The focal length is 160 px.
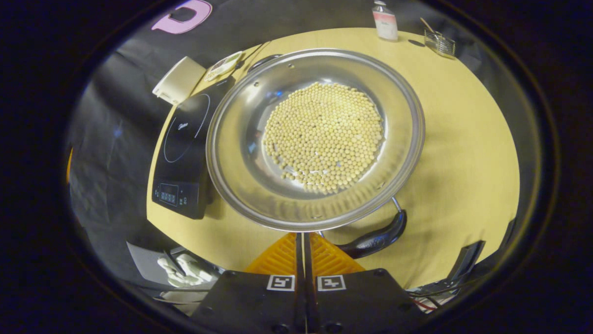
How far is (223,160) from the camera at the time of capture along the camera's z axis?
213mm

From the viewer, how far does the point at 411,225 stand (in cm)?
15.5

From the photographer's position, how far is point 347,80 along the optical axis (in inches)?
8.21

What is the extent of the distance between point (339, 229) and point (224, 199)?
0.510 feet

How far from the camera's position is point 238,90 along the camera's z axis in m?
0.225

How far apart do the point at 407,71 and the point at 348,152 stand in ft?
0.857

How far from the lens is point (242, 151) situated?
0.790 feet

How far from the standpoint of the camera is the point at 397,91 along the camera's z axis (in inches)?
5.66

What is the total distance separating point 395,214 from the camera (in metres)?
0.169

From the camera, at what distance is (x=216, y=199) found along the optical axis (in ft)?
0.927

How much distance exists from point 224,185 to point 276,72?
0.216 meters

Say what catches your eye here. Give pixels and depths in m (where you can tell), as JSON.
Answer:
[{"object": "table", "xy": [459, 135]}, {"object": "pot", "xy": [243, 150], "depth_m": 0.243}]

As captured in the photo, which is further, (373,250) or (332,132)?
(332,132)

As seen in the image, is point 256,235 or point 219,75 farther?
point 219,75

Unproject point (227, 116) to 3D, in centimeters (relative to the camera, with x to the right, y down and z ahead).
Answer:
(-11.4, -9.5, 23.0)

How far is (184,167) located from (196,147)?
0.052 m

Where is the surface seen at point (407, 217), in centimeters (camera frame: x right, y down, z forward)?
(14.6, 7.6, 16.1)

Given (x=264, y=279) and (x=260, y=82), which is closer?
(x=264, y=279)
